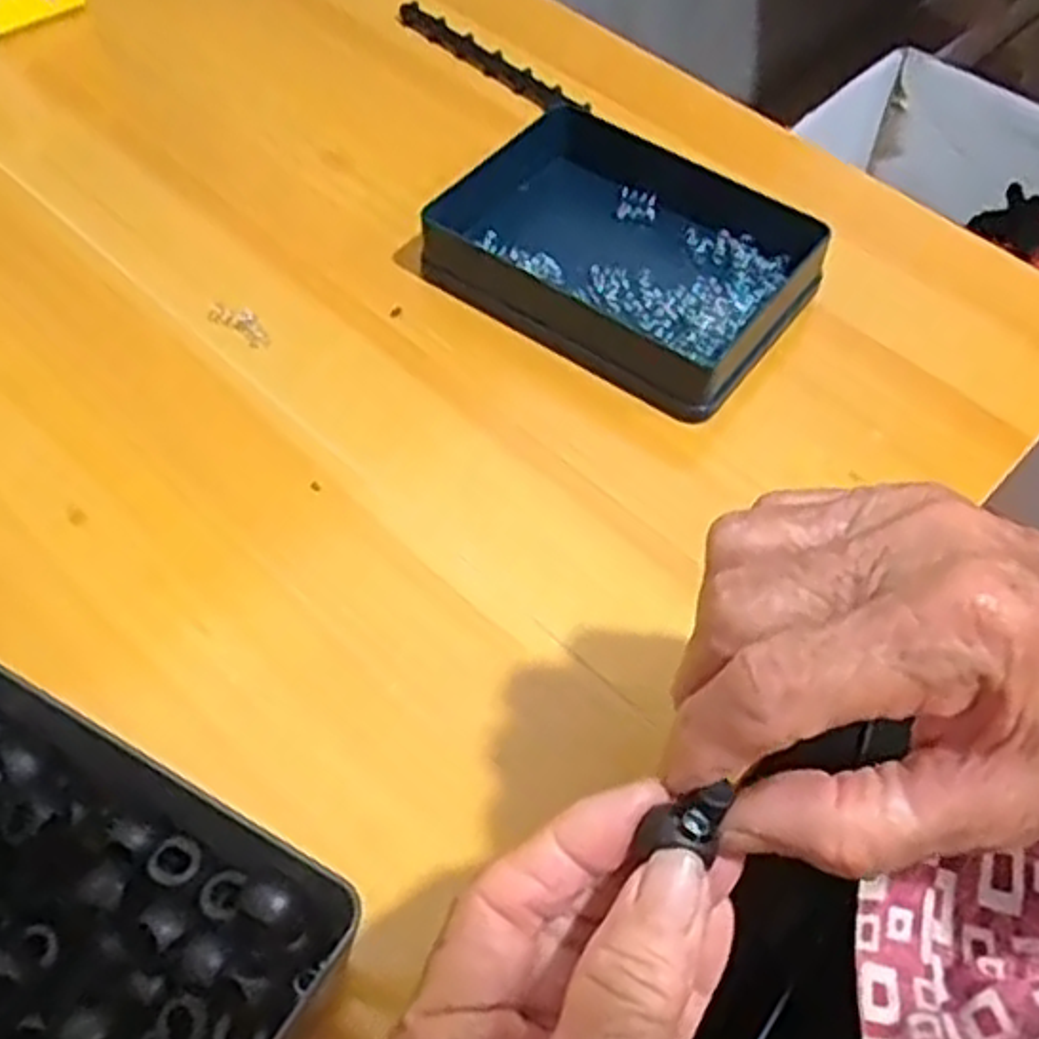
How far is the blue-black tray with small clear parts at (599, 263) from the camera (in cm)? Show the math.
Edges: (463, 176), (773, 345)
True span ≈ 15.3 cm
Span in pixels = √((773 - 463)² + (345 - 176)²) = 353 px
Focal length ≈ 1070 px
Distance = focal length × true span / span in pixels = 1070 × 15.3 / 353 = 46.4 cm
